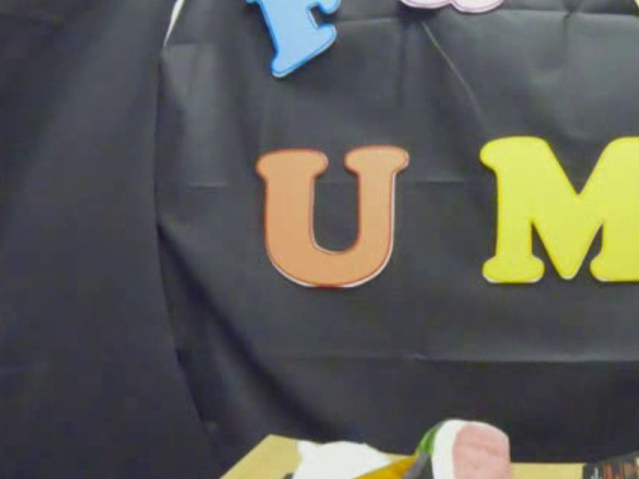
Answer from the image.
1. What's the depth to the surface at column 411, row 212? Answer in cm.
Approximately 91.3 centimetres.
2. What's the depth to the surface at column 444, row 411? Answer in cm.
Approximately 89.9 centimetres.
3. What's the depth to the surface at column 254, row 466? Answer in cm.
Approximately 87.9 centimetres.
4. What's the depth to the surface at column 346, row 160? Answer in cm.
Approximately 97.2 centimetres.
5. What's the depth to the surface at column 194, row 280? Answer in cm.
Approximately 112.6 centimetres.
